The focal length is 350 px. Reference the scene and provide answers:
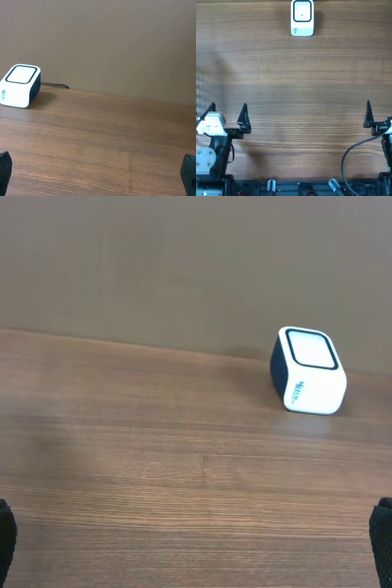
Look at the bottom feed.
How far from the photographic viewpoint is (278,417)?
49.0 centimetres

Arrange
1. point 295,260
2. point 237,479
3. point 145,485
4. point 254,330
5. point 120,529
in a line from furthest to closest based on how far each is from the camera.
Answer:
1. point 254,330
2. point 295,260
3. point 237,479
4. point 145,485
5. point 120,529

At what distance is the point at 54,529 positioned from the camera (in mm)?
280

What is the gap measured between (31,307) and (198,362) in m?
0.290

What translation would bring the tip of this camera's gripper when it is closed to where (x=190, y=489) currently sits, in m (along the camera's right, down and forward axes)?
(-0.005, 0.061, 0.249)

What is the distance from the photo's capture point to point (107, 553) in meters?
0.270

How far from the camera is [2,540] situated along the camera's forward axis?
8.9cm

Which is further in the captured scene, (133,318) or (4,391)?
(133,318)

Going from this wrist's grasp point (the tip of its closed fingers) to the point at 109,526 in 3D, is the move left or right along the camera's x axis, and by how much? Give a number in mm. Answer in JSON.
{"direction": "left", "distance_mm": 71}

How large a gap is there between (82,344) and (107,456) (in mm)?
279

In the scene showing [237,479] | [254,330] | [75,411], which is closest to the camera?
[237,479]

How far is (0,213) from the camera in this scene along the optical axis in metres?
0.505

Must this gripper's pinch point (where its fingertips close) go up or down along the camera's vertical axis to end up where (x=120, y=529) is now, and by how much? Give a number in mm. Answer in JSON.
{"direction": "down", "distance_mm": 80}

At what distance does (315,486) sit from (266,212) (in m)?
0.402

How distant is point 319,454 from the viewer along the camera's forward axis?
43.0 cm

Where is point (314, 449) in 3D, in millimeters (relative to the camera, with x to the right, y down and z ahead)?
(147, 71, 439)

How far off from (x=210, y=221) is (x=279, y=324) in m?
0.210

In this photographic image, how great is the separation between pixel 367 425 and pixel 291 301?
0.241 metres

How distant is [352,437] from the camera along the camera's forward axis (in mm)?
478

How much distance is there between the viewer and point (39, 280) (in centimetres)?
55.7

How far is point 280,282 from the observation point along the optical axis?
58.8 centimetres

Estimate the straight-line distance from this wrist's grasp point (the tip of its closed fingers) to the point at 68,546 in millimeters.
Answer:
218

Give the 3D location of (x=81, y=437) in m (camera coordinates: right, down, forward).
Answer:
(-0.125, 0.049, 0.383)

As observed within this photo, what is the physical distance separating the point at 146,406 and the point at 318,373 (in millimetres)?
241

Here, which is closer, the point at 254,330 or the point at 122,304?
the point at 122,304

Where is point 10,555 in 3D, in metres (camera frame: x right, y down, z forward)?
(-0.049, 0.044, 0.093)

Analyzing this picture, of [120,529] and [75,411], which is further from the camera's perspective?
[75,411]
